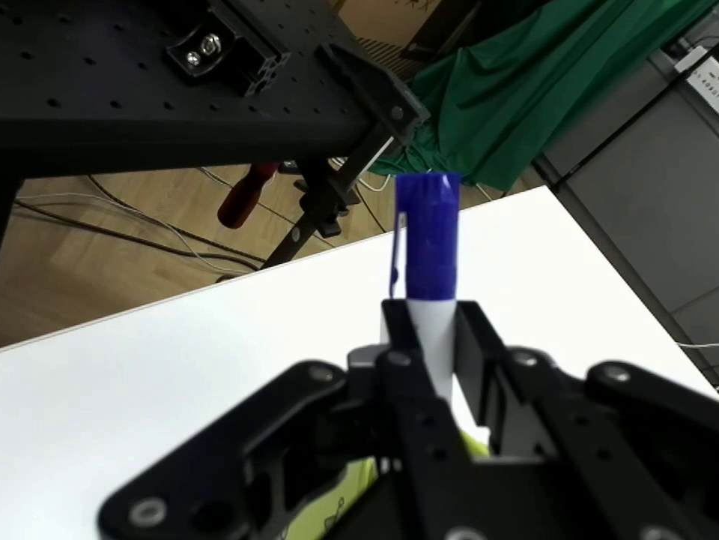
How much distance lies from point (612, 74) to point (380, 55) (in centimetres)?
99.1

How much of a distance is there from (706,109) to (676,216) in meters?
0.467

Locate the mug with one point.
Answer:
(332,502)

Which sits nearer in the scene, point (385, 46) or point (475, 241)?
point (475, 241)

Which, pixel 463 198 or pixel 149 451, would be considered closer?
pixel 149 451

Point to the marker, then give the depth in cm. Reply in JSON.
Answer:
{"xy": [431, 240], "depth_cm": 16.3}

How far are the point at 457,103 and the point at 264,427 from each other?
2432mm

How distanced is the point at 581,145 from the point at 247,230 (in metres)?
1.962

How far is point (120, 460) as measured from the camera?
0.758ft

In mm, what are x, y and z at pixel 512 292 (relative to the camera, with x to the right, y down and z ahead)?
(146, 22, 535)

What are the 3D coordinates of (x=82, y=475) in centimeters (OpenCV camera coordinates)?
(-11.3, 8.4, 21.9)

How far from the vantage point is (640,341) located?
2.147 feet

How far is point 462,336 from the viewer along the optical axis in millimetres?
156

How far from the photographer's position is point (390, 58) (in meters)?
2.301

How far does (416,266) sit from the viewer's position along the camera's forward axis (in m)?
0.164

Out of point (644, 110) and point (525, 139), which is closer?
point (525, 139)

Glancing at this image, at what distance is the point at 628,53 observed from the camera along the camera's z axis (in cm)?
233.5

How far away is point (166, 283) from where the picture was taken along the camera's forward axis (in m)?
1.200

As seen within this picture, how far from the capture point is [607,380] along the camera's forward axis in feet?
0.394
